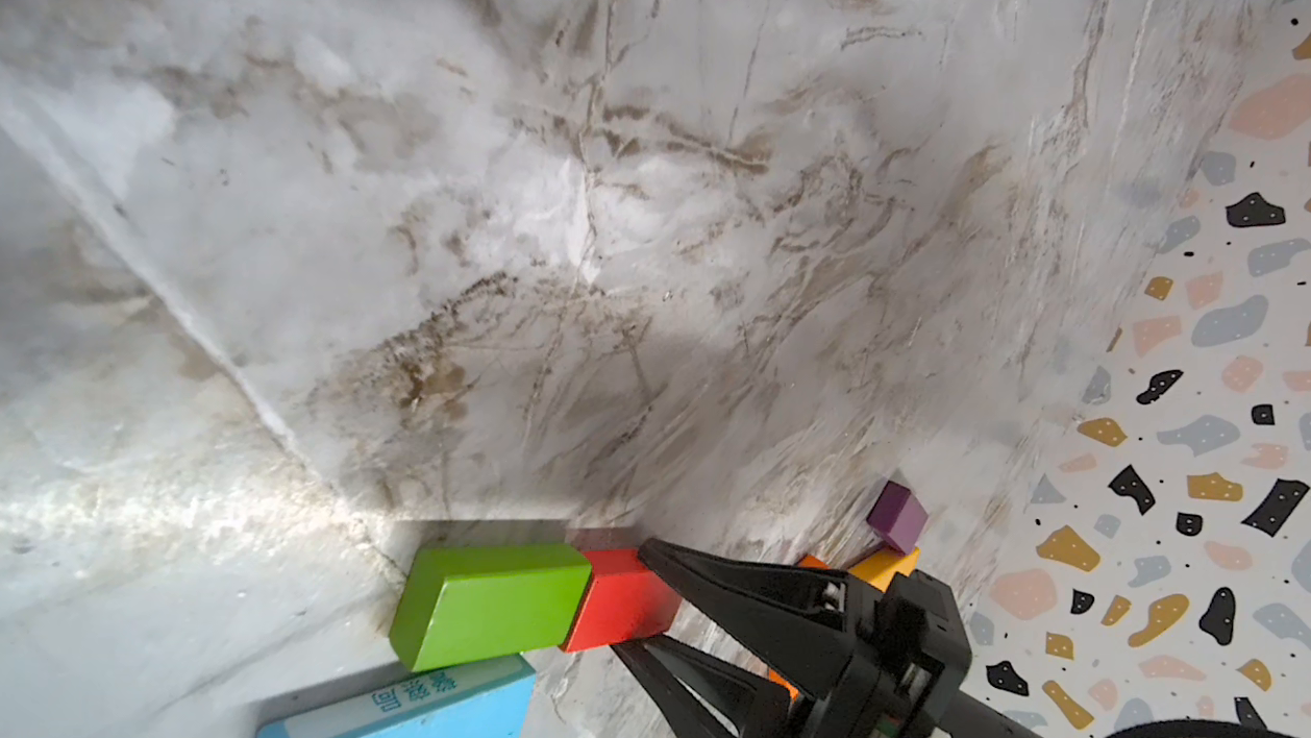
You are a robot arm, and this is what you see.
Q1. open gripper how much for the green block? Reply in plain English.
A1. Roughly 3.1 centimetres.

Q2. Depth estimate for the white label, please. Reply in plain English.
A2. About 21.2 centimetres from the camera.

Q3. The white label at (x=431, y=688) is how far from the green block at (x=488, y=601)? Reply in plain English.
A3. Close to 3.4 centimetres.

